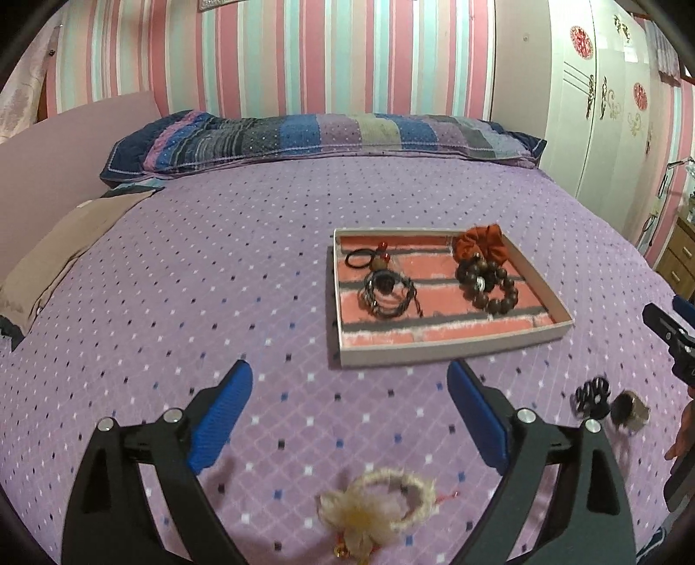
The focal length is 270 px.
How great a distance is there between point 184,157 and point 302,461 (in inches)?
47.37

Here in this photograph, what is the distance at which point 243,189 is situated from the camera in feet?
2.359

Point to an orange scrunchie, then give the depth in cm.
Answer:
(479,243), 41.9 cm

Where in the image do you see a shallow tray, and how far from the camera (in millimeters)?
[434,348], 262 millimeters

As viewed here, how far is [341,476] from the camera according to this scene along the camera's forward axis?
0.185 m

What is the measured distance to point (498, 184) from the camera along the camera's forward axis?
778 millimetres

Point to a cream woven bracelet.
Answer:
(378, 510)

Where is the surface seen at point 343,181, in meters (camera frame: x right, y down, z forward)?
(-0.012, -0.302, 0.735)

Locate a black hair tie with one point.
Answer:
[590,393]

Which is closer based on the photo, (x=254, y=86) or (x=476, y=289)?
(x=476, y=289)

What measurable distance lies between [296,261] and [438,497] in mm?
373

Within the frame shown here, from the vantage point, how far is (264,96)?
127.7cm

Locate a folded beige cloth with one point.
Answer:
[56, 256]

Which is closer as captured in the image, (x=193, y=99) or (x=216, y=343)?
(x=216, y=343)

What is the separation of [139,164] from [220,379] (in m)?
1.261

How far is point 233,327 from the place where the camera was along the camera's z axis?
0.318m

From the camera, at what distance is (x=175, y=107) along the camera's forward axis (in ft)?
3.935

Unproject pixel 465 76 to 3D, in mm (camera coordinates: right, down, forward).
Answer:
(763, -1355, 1218)

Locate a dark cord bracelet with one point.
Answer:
(386, 293)

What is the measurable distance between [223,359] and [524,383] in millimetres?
350

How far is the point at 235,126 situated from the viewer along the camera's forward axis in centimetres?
107.5

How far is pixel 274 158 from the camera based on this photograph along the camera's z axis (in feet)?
3.072

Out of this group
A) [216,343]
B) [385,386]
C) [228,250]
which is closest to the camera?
[385,386]
